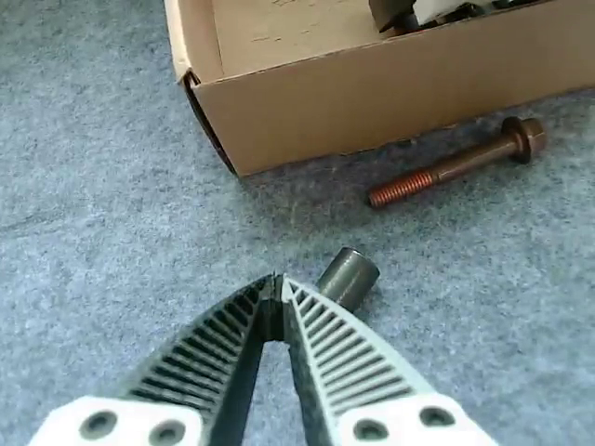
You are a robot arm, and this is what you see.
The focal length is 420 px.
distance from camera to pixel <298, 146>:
178 mm
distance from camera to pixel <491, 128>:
186 mm
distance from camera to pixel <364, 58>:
141 mm
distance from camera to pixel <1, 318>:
185 mm
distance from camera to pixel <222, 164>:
201 mm
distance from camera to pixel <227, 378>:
88 mm
